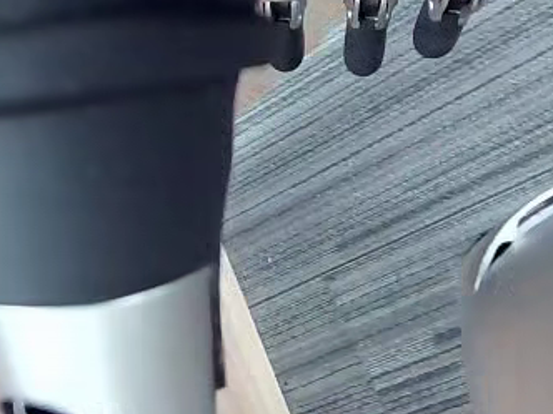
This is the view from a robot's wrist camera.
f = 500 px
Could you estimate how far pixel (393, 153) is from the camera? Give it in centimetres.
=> about 60.2cm
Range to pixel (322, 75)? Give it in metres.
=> about 0.635m
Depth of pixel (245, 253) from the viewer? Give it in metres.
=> about 0.678m
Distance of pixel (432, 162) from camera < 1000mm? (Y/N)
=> Y
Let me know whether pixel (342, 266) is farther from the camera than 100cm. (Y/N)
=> N
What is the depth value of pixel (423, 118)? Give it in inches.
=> about 23.1in
